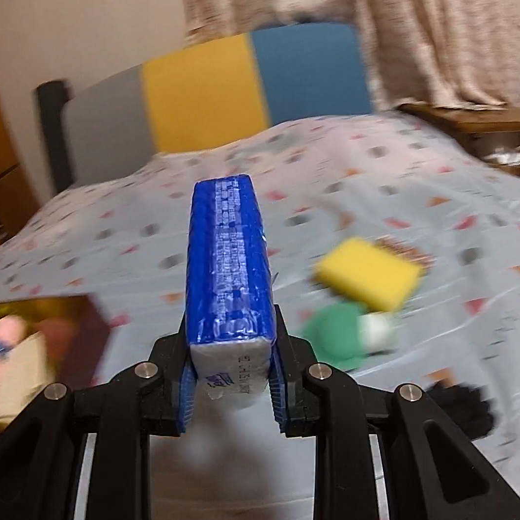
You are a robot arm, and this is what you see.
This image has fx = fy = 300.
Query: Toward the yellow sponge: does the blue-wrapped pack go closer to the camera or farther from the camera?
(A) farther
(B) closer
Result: A
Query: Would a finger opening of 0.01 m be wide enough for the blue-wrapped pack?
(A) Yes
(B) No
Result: B
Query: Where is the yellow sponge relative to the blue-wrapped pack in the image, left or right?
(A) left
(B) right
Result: B
